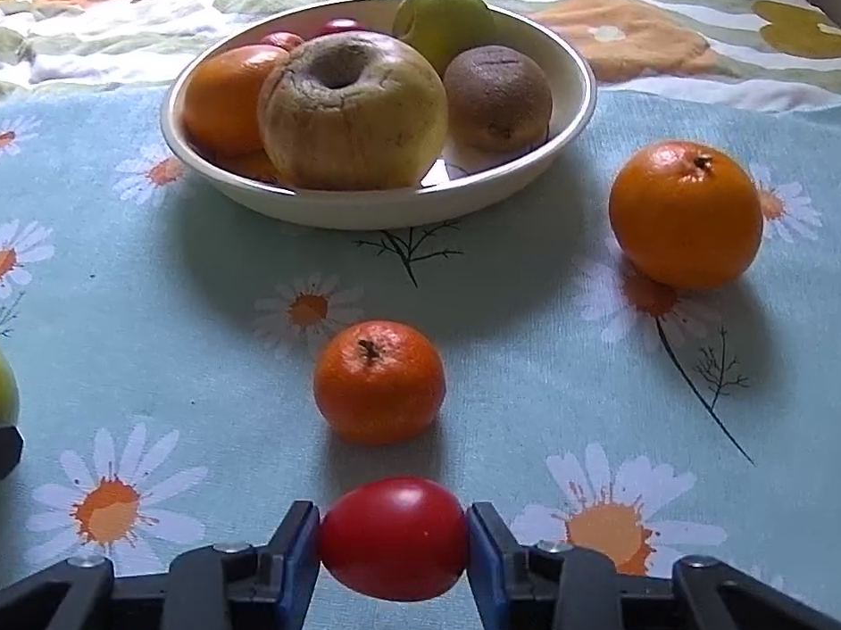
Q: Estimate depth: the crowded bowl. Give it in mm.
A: Around 266 millimeters.
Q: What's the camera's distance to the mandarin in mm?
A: That's 188 millimeters.
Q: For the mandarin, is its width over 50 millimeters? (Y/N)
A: N
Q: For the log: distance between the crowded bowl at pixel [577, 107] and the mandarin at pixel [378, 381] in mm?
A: Straight line: 163 millimeters.
